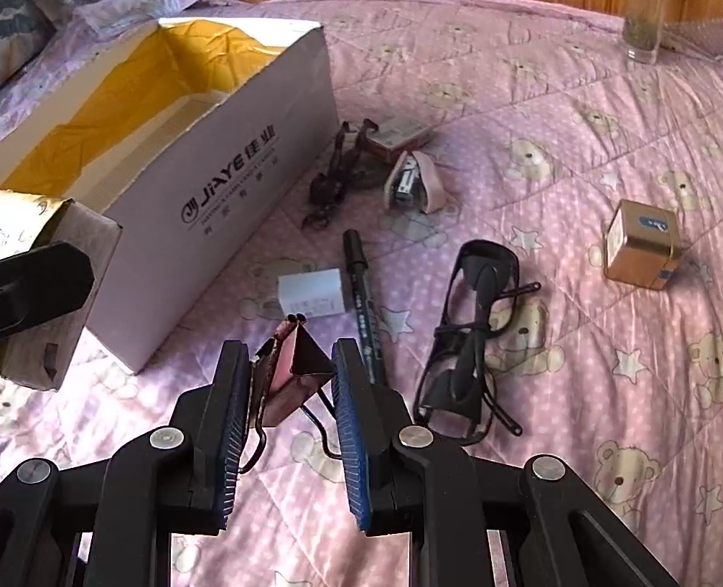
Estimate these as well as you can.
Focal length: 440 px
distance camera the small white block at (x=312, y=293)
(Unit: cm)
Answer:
About 29 cm
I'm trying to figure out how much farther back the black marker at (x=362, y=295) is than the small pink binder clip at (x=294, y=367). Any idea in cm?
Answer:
About 20 cm
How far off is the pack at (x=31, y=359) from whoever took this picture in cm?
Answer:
About 9 cm
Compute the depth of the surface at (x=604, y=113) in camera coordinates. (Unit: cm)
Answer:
About 42 cm
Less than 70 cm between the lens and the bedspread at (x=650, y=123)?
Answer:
Yes
